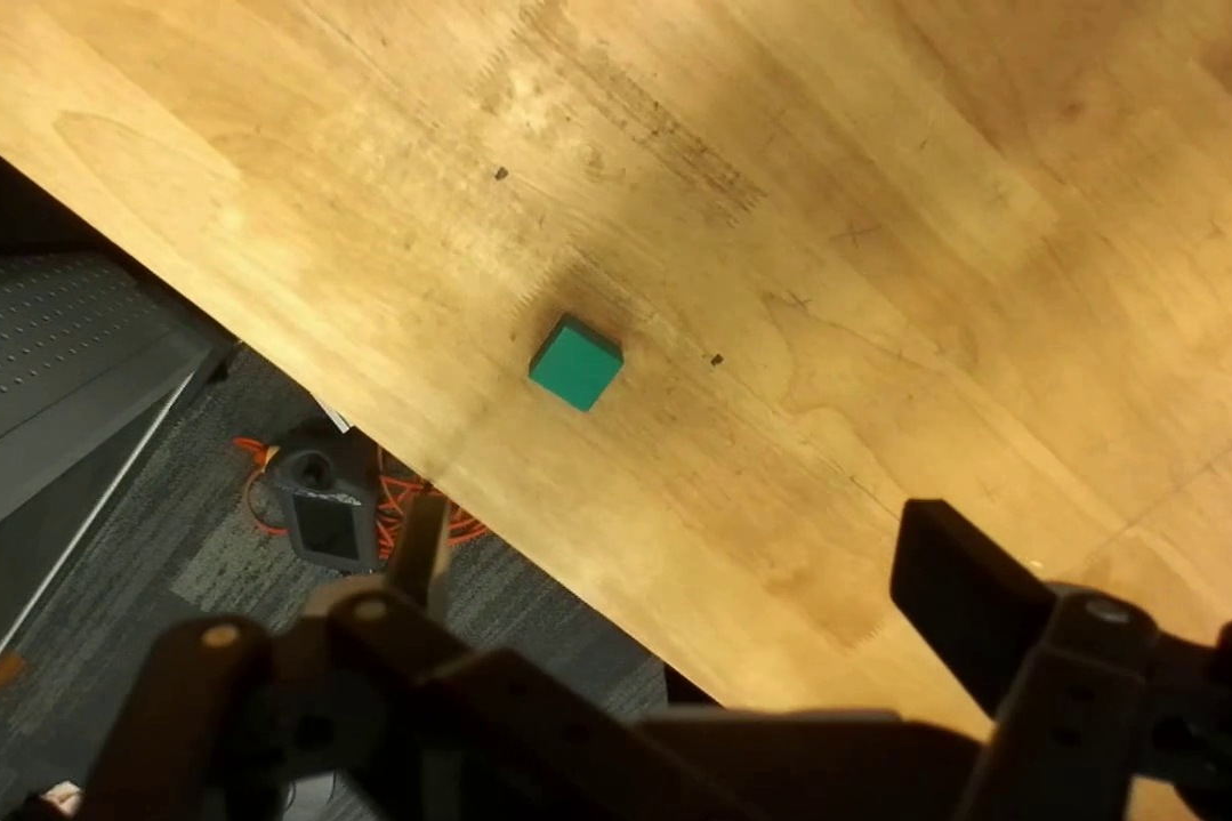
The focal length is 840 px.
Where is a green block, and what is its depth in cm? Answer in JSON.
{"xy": [574, 367], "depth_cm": 39.5}
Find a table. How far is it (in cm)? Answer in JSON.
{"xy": [880, 377], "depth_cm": 41.5}
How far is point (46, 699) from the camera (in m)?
1.645
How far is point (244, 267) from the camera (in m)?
0.413
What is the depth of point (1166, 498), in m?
0.430
